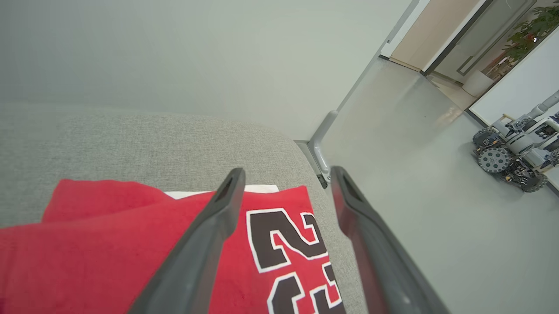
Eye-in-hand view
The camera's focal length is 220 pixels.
What depth would a depth sensor at the camera report for the spot at (462, 166)? No need to be exact.
Answer: 1627 millimeters
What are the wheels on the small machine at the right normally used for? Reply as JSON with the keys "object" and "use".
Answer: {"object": "wheels", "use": "rolling the machine across the floor"}
Quick one: depth of the spot at (70, 168)? No need to be exact.
Answer: 186 millimeters
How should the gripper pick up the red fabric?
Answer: Pinch a loose fold and lift gently.
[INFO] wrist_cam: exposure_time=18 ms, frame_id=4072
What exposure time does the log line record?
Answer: The log line records an exposure time of 18 ms.
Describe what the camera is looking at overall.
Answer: Two dark gripper fingers point toward a piece of red fabric with dark, white-outlined markings, lying on a grey surface. To the right is a pale, smooth floor with a small wheeled machine on it. Farther back there is a doorway area and a green plant.
